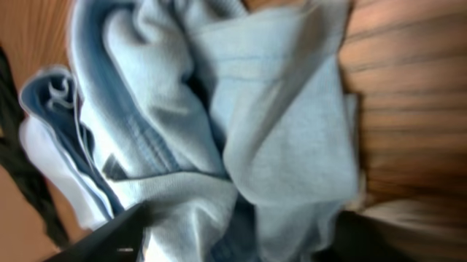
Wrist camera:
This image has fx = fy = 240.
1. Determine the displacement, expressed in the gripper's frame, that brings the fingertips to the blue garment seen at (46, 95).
left by 14.0 cm, then up by 2.1 cm, then forward by 9.9 cm
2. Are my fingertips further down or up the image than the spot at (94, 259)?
up
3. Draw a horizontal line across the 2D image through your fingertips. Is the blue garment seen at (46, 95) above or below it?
above
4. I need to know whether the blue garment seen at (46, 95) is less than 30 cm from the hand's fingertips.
yes
